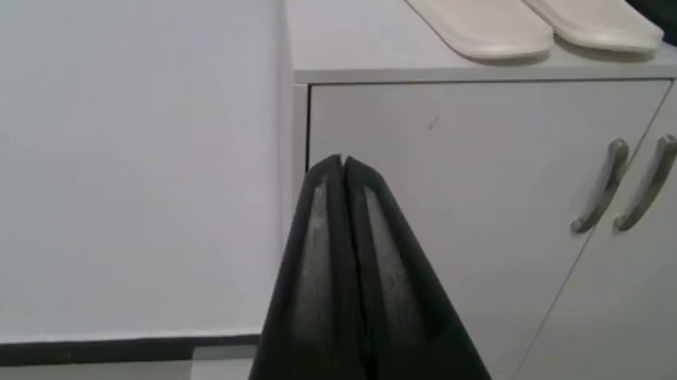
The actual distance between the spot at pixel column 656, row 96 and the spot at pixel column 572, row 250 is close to 12.8 centimetres.
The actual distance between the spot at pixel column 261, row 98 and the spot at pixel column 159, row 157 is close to 13.3 centimetres.
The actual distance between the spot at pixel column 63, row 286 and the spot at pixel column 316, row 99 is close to 55.4 centimetres.
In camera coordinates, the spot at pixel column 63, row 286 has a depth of 67.6 centimetres.
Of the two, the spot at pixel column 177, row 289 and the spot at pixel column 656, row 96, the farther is the spot at pixel column 177, row 289.
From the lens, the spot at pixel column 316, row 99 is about 28.2 centimetres away.
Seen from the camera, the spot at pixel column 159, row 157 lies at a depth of 57.2 centimetres.
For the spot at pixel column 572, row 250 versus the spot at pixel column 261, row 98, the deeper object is the spot at pixel column 261, row 98.
